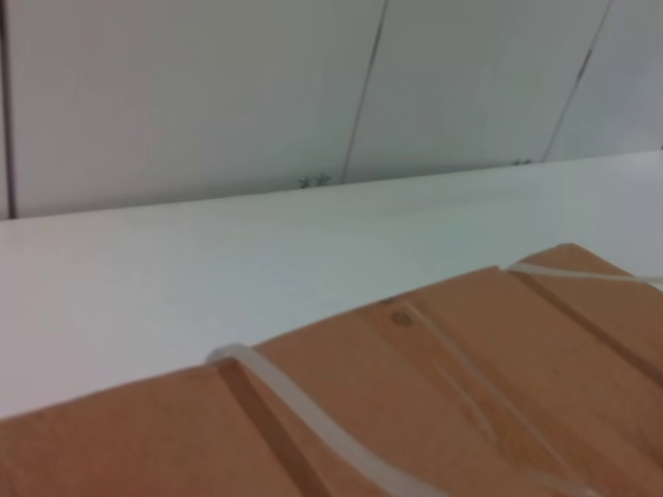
the point at column 576, row 437 range from camera	344 millimetres
camera range to the point at column 528, row 250	541 millimetres
more distant: the point at column 108, row 304 or the point at column 201, row 478	The point at column 108, row 304
nearer of the point at column 406, row 439 and the point at column 254, row 147	The point at column 406, row 439
depth of the point at column 118, row 169	454 millimetres
